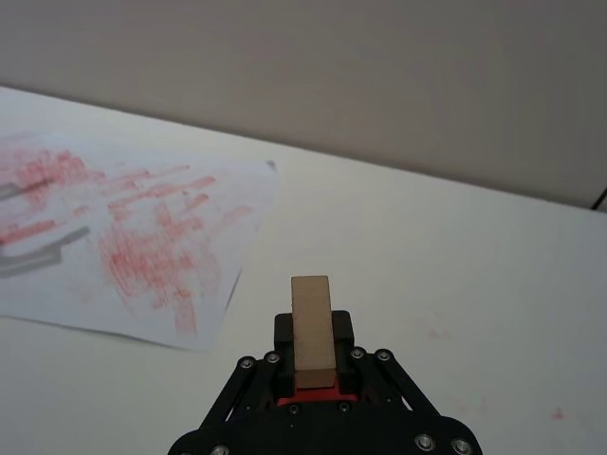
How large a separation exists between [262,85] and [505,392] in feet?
1.088

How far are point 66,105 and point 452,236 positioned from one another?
0.458 metres

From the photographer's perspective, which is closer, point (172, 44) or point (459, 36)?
point (459, 36)

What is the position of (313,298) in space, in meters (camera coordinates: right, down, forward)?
(0.005, 0.032, 0.168)

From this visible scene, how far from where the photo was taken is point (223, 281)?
0.934 ft

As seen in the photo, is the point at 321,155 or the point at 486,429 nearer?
the point at 486,429

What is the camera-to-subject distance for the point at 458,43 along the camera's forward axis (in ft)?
0.964

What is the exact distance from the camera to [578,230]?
33.4 centimetres

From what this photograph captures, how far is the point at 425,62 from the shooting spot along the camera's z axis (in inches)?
12.28

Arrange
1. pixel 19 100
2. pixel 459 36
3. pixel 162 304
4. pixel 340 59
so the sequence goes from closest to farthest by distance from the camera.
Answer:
pixel 162 304 → pixel 459 36 → pixel 340 59 → pixel 19 100

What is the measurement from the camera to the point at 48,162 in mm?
369

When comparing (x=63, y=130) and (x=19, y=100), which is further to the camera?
(x=19, y=100)

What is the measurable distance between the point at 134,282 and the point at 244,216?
0.348ft

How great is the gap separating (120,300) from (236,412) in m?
0.183

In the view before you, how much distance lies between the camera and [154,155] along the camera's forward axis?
387mm

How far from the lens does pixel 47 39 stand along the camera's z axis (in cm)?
41.1

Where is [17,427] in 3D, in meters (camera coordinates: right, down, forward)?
(-0.159, 0.112, 0.207)

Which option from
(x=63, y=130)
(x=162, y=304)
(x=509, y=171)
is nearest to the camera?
(x=162, y=304)

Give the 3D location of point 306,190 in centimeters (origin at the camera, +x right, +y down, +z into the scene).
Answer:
(0.4, -3.6, 36.1)

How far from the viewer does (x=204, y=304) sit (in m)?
0.269

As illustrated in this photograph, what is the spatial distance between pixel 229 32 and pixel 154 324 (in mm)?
267

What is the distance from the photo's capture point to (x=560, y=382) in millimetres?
241

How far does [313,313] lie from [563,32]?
0.909ft
